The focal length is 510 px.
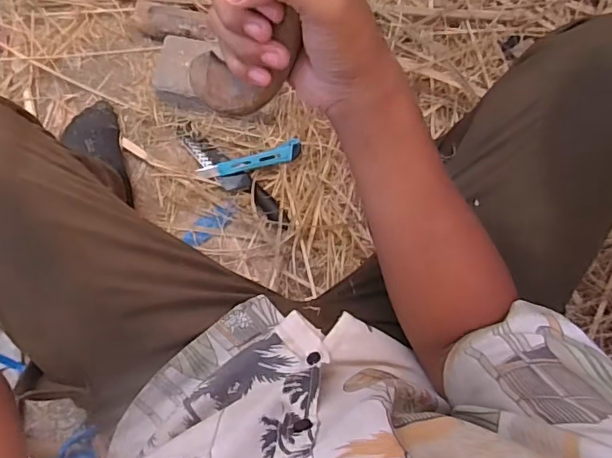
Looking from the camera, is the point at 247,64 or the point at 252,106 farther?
the point at 252,106

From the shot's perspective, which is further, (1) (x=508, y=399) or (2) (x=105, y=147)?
(2) (x=105, y=147)

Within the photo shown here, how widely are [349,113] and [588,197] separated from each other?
217 mm

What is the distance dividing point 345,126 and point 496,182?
0.525 ft

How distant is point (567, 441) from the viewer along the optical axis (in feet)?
0.732

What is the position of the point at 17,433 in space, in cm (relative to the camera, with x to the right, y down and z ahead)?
(-16.8, 12.0, 29.6)

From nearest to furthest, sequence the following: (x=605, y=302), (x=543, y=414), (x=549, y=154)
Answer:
1. (x=543, y=414)
2. (x=549, y=154)
3. (x=605, y=302)

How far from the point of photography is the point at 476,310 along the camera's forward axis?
1.186 ft

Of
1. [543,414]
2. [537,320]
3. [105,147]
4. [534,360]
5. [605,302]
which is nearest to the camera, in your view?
[543,414]

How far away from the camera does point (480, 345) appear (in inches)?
13.12

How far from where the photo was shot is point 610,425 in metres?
0.233

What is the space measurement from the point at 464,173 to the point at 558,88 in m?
0.099

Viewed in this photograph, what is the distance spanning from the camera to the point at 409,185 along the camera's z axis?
12.92 inches

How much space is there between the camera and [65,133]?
0.859m

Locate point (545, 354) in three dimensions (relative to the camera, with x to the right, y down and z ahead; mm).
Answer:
(144, 76, 305)

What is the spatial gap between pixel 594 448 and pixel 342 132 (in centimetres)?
22.4

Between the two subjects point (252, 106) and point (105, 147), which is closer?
point (252, 106)

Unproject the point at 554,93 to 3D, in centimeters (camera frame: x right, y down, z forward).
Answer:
(19.4, -10.5, 39.5)

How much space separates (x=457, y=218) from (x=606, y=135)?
6.09 inches

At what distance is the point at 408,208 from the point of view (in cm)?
33.5

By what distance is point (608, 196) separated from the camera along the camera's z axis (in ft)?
1.343

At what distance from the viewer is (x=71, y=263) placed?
0.399 metres

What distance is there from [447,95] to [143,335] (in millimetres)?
656
